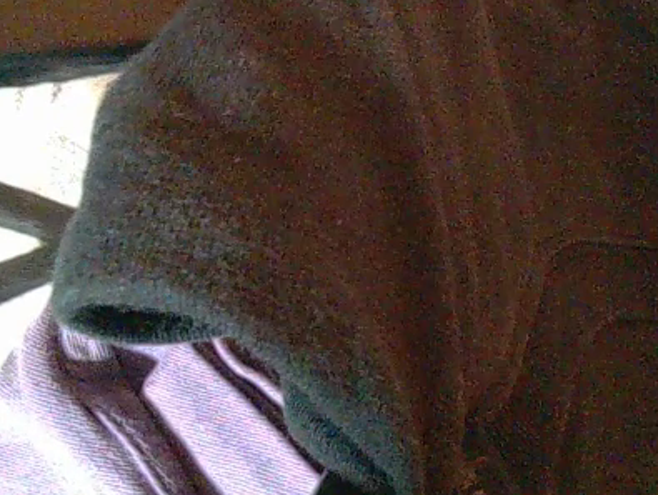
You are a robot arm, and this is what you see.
does the surface at (164, 484) exceed 35 cm in distance from the camera
Reply YES or NO. NO
Is it the case that the surface at (527, 40) is closer to the camera than the surface at (373, 470)? Reply YES or NO. NO
Find which of the surface at (242, 390) and the surface at (535, 374) lies farther from the camera. the surface at (242, 390)
Is the surface at (372, 309) less than 20 cm out from the lens? Reply YES or NO. YES
How long would a straight line from the surface at (527, 40) to the surface at (373, 470) be? roughly 17.7 cm
